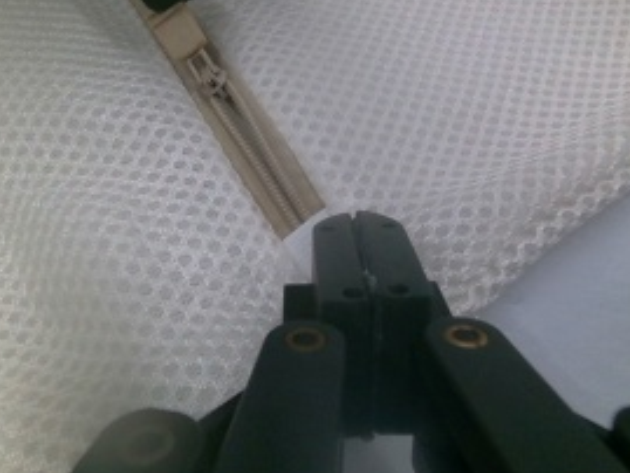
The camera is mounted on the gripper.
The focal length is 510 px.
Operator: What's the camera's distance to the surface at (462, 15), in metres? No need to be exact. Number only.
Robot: 0.14
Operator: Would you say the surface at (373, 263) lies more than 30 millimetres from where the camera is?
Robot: yes
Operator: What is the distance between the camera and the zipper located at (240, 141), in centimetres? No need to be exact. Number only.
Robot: 11
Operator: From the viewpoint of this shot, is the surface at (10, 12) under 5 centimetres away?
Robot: no
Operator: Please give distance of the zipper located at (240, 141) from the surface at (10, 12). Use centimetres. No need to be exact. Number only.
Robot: 7
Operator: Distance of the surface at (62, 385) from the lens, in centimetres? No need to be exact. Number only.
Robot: 8
